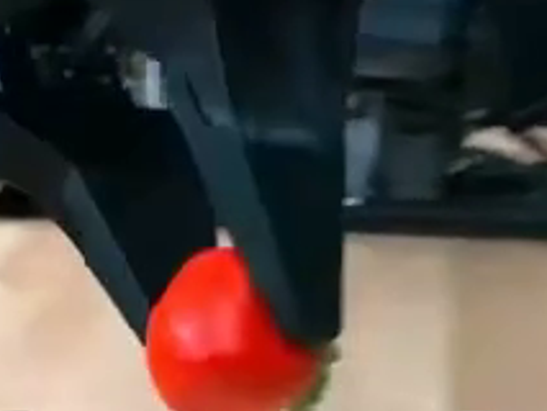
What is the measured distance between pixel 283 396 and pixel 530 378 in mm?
299

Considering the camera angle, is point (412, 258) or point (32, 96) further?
point (412, 258)

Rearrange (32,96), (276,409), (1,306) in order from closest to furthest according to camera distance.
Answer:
(276,409)
(32,96)
(1,306)

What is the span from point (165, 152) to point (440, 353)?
11.06 inches

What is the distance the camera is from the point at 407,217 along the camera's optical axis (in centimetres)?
52.9

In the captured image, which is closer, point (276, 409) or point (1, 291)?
point (276, 409)

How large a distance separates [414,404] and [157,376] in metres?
0.278

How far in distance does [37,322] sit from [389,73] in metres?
0.243

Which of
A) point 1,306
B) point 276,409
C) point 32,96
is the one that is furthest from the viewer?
point 1,306

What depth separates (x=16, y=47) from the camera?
175mm

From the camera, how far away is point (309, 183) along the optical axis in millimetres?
142

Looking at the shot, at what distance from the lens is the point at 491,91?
49.9cm

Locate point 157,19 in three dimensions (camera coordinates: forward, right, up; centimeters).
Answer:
(14.1, -2.0, 3.0)

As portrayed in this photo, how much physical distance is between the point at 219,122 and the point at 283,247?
0.023 m

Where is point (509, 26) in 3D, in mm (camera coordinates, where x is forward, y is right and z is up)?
(862, 224, 169)

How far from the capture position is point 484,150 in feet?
1.847

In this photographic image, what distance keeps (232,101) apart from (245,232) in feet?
0.068

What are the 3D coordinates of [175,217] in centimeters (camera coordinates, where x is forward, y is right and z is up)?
(17.1, -2.0, -0.3)

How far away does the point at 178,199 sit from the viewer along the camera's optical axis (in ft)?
0.576

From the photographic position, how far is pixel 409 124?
511 millimetres

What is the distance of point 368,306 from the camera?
1.537ft

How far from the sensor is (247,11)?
0.145 meters
